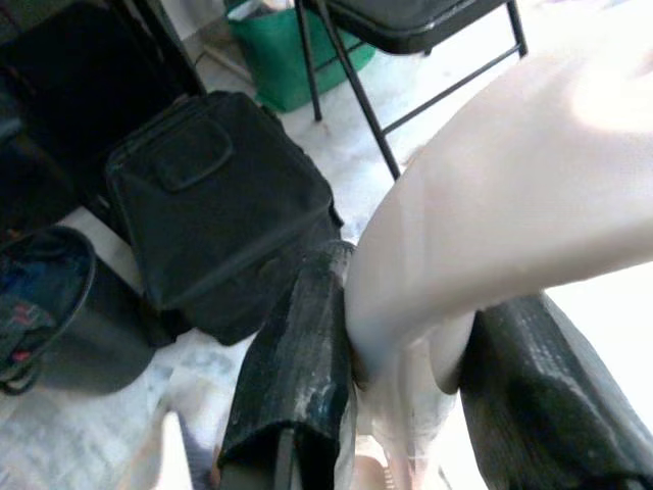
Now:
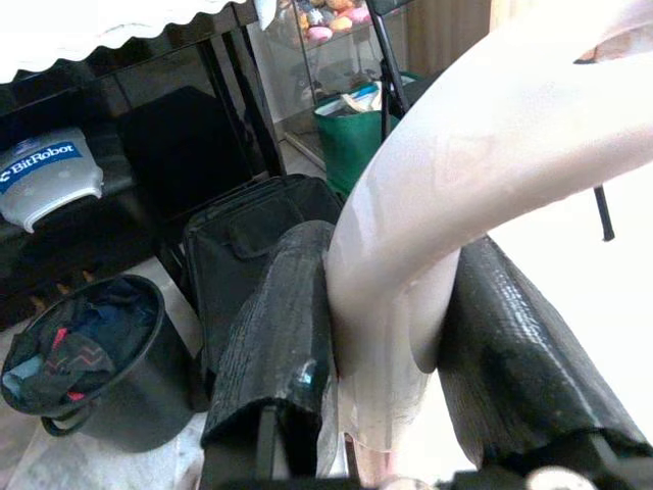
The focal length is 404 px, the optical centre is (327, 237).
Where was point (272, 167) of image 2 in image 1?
[190, 88]
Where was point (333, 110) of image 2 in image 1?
[248, 12]
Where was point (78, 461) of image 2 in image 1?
[51, 412]
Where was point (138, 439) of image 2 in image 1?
[104, 382]
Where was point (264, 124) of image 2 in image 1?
[171, 38]
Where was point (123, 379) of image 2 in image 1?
[67, 331]
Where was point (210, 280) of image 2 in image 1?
[142, 218]
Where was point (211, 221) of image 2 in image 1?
[133, 156]
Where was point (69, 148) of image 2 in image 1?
out of view
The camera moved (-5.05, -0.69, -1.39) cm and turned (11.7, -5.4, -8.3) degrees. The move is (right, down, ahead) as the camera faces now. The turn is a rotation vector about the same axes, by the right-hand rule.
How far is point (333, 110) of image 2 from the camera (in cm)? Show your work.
Same point in image 1: (248, 12)
Lens distortion: small
Corrected for the turn = (248, 12) rotated by (-11.7, 5.4, 8.3) degrees = (316, 106)
Disparity in x = 316 - 333 = -17 px
Pixels from centre = 316 - 327 = -11 px
Depth = (focal length × move right - pixels from centre × move ahead) / disparity = (404 × (-5.05) - (-11) × (-1.39)) / (-17) = (-2040.2 - 15.29) / (-17) = -2055.49 / (-17) = 120.9 cm
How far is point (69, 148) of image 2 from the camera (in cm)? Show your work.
Same point in image 1: out of view, so can't triangulate
Depth ≈ 75.5 cm
